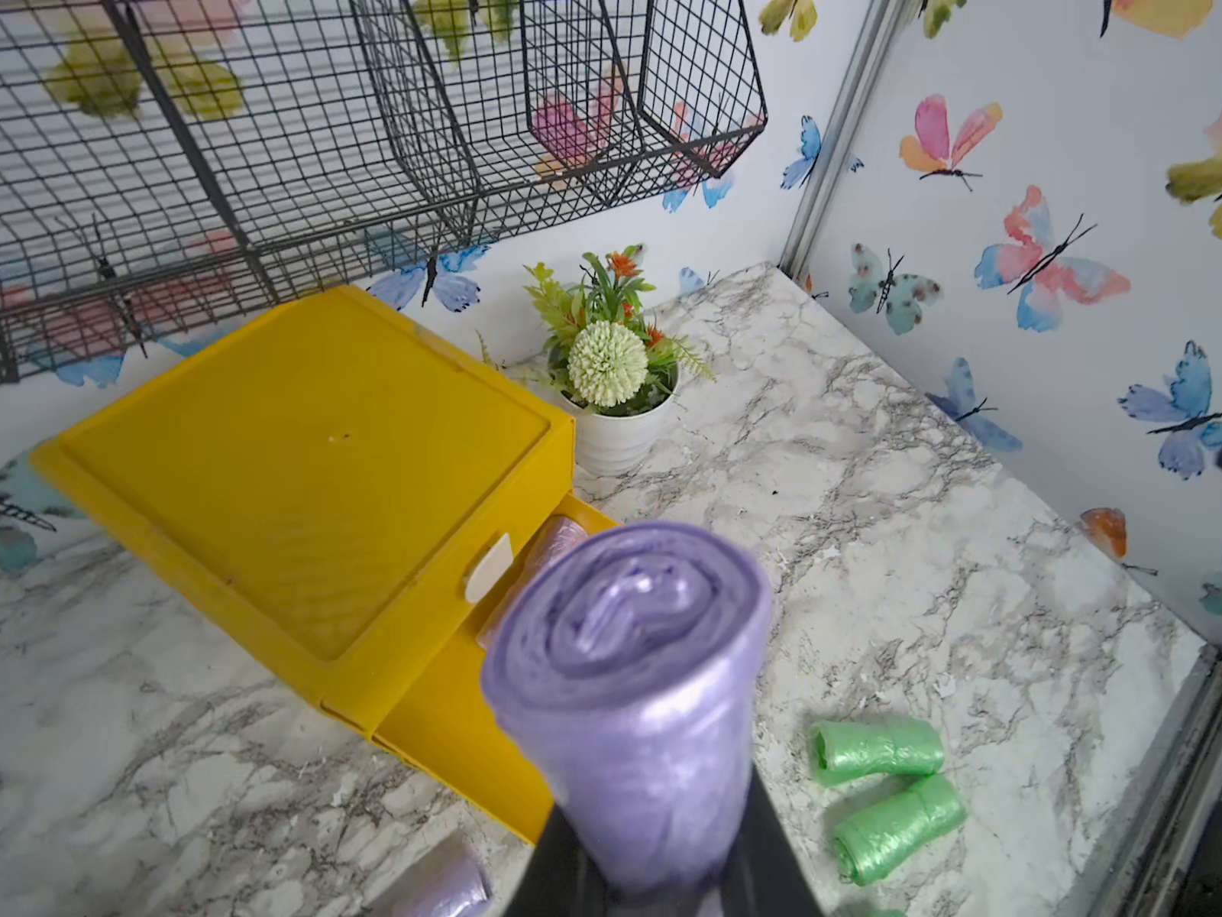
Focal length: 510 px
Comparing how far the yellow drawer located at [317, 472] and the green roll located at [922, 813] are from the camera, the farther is the green roll.
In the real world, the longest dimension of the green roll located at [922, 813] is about 10.8 cm.
